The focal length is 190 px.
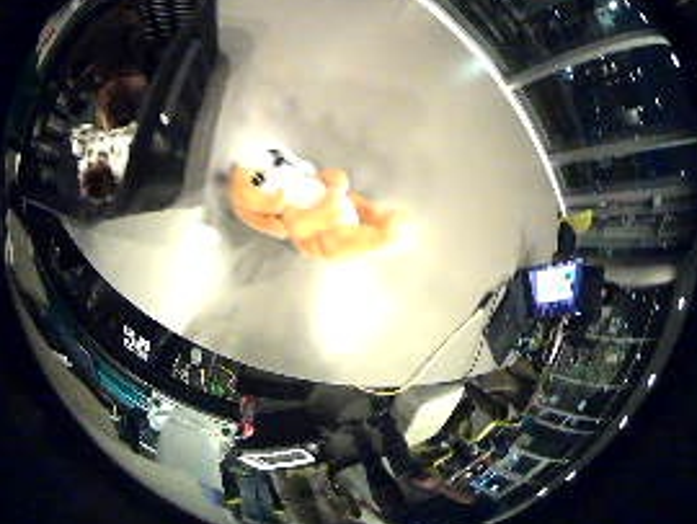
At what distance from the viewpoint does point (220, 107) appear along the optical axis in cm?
17.3

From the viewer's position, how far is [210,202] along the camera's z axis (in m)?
0.209

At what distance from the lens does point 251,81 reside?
174mm

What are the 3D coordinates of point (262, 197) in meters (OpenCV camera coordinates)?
(-0.082, -0.056, 0.164)

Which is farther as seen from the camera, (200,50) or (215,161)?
(215,161)

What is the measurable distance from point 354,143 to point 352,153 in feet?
0.060

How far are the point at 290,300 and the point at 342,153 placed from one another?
0.227 m

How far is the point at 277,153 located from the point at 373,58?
289 millimetres

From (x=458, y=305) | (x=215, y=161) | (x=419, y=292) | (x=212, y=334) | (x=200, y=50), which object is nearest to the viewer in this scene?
(x=200, y=50)

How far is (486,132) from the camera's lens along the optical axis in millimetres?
371

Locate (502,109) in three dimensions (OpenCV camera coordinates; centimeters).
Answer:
(53.3, -46.0, 39.4)

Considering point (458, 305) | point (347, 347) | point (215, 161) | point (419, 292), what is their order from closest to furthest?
point (215, 161) < point (347, 347) < point (419, 292) < point (458, 305)

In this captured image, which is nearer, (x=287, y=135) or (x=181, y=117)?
(x=181, y=117)

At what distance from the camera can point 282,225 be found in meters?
0.195

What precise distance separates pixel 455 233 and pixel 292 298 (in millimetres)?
336

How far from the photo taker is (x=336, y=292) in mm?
302

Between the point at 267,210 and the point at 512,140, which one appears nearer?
the point at 267,210

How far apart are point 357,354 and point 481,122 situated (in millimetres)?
620

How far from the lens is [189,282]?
0.223 meters

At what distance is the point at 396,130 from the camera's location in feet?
0.897

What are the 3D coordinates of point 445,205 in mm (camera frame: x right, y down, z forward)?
(195, -103, 350)

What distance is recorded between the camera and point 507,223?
0.470m

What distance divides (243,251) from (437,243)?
334mm
